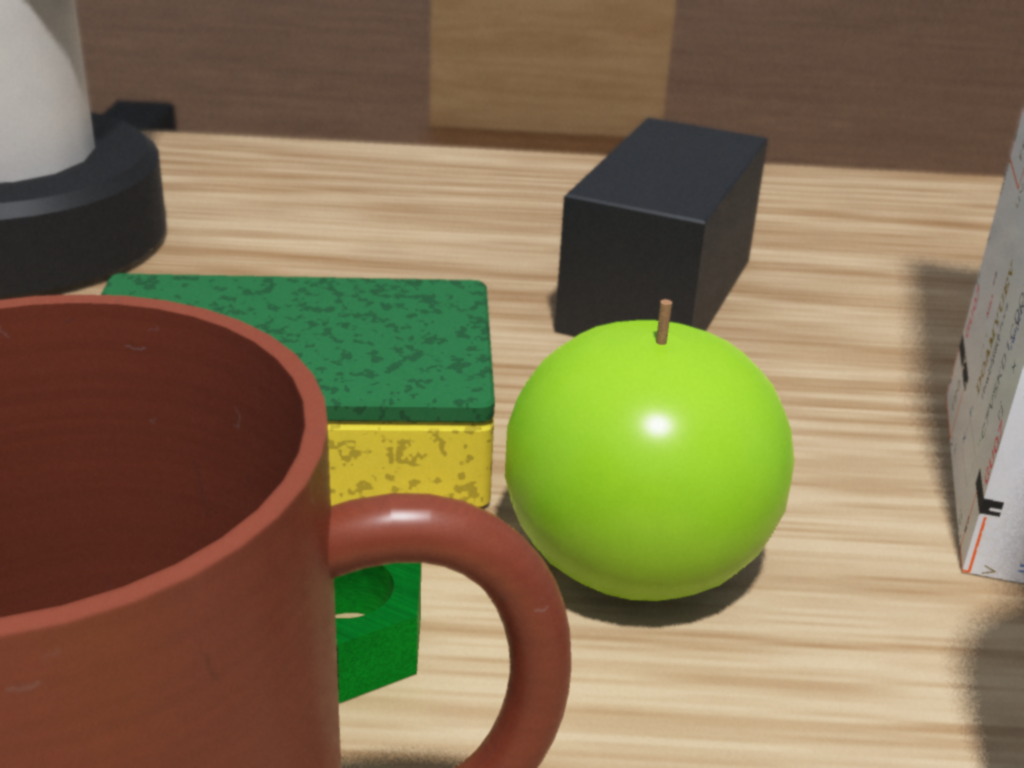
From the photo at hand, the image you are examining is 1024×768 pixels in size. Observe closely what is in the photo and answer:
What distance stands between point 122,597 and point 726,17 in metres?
3.67

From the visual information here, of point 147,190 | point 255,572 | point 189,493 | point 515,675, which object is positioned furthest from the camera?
point 147,190

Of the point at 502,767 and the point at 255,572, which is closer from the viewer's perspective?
the point at 255,572

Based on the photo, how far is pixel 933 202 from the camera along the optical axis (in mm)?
527

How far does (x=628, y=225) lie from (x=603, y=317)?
34 mm

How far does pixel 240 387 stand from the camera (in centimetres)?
19.1

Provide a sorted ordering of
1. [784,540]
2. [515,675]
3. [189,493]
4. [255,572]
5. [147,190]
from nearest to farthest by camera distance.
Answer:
[255,572] < [515,675] < [189,493] < [784,540] < [147,190]

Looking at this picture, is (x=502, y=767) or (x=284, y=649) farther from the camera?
(x=502, y=767)

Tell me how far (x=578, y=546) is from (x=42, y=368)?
12.1 cm

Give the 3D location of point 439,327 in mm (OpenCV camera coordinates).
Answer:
(-20, -16, 337)

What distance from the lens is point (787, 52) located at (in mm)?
3260

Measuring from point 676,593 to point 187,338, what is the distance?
0.13m

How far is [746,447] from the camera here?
26.1 cm

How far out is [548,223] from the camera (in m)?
0.49

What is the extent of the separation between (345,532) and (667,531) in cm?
10.6

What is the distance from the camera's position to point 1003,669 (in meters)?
0.28

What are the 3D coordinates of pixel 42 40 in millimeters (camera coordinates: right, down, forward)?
(-154, -113, 398)

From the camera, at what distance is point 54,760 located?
0.14m

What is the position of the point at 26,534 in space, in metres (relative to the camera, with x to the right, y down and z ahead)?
(-0.084, 0.026, 0.210)

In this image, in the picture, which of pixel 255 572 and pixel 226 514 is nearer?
pixel 255 572

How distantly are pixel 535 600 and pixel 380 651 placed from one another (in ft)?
0.29

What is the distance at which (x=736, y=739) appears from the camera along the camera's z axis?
0.26 meters

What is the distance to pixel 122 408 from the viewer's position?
202 mm
